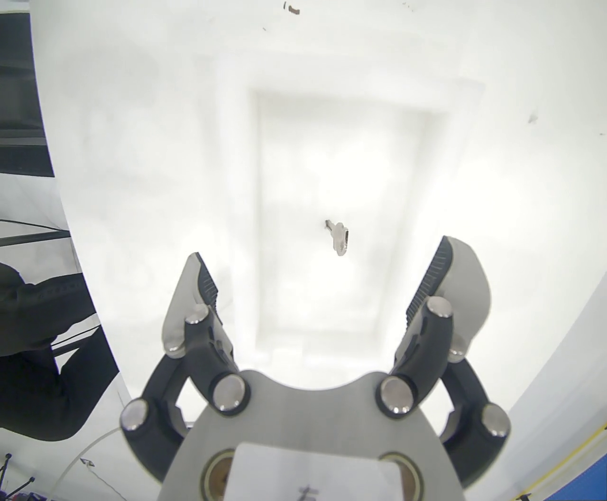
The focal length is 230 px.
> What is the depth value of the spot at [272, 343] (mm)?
About 253 mm
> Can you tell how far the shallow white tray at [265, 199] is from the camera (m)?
About 0.195 m
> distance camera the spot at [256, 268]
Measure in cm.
About 21.9 cm
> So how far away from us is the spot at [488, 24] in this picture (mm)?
About 140 mm
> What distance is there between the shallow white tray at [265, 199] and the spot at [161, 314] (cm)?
About 18.2 cm
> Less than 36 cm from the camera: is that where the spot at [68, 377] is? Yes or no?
No
